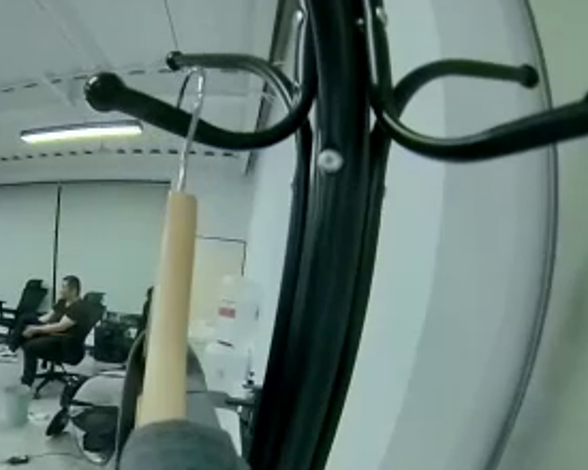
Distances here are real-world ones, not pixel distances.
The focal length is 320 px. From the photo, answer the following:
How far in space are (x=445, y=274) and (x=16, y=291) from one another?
5.043 metres

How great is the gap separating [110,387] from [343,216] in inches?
75.17

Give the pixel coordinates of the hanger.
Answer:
(172,304)

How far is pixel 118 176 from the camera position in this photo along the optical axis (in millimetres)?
3994

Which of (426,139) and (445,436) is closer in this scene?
(426,139)

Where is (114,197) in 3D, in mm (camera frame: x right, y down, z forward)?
(-2261, -623, 3966)

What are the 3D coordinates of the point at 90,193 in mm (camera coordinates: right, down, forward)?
(-2590, -727, 3907)

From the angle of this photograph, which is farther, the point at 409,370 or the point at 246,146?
the point at 409,370

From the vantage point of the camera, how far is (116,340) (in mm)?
2885

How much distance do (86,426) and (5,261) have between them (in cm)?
362.1

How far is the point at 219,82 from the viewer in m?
2.652

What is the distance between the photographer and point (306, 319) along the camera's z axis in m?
0.175

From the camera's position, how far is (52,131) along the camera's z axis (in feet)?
8.411

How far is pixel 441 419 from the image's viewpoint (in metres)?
0.390

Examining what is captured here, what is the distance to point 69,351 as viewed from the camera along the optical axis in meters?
2.325

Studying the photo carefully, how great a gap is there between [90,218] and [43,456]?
3.317m

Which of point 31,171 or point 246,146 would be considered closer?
point 246,146

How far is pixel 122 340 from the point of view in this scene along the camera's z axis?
2.927 metres
